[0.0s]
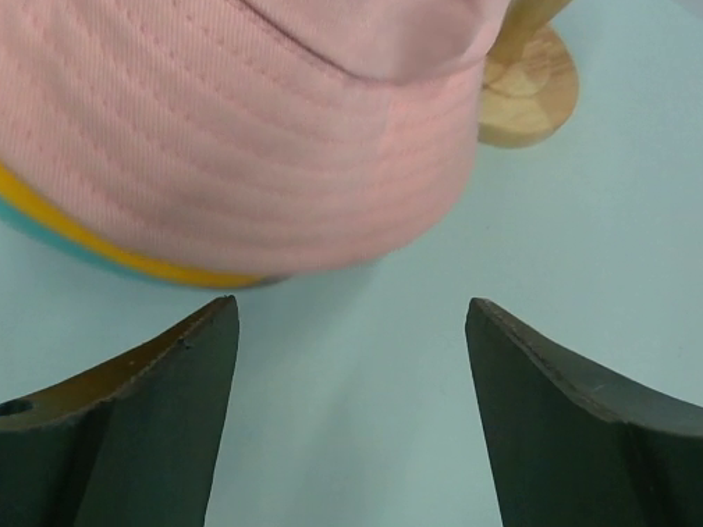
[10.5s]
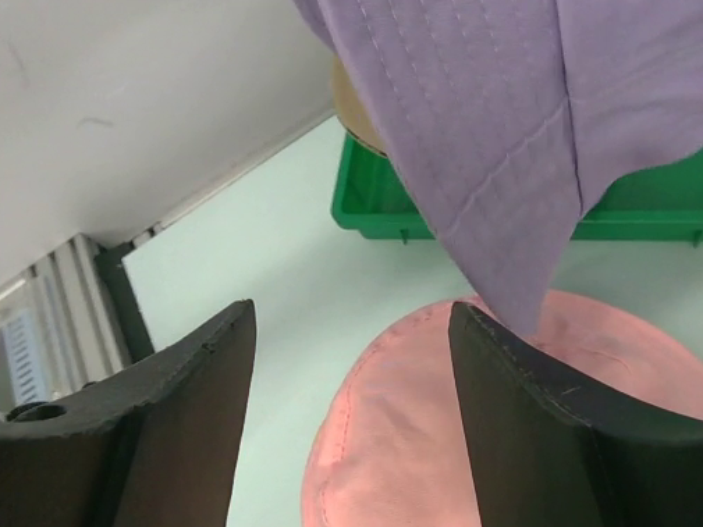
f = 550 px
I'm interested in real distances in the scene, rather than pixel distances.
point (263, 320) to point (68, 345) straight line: 23.9 centimeters
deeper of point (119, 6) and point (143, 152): point (143, 152)
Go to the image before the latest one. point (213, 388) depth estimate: 12.9 centimeters
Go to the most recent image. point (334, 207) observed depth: 50.5 centimeters
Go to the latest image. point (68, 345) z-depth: 60.6 centimeters
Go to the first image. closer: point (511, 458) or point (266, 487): point (511, 458)
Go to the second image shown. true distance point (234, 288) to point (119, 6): 29.5 centimeters
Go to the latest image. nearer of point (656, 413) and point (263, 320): point (656, 413)
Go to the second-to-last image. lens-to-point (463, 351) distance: 34.8 centimeters
